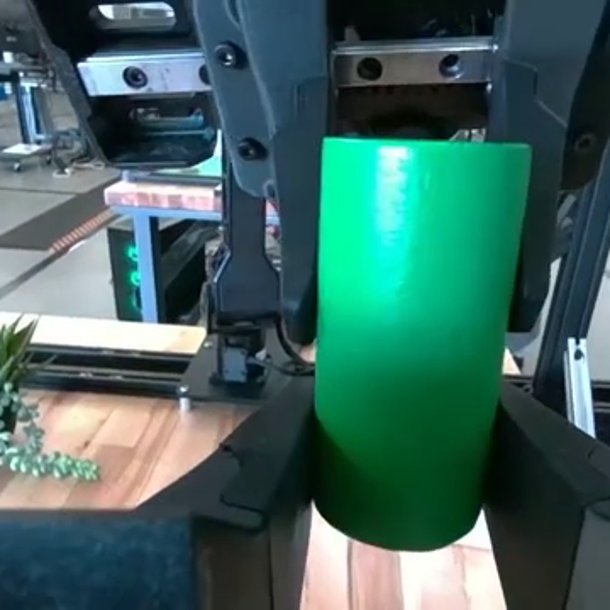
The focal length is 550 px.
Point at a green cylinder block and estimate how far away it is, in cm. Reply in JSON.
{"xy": [421, 197], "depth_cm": 7.2}
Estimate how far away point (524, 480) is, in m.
0.08
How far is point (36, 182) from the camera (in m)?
5.05
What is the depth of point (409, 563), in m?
0.45
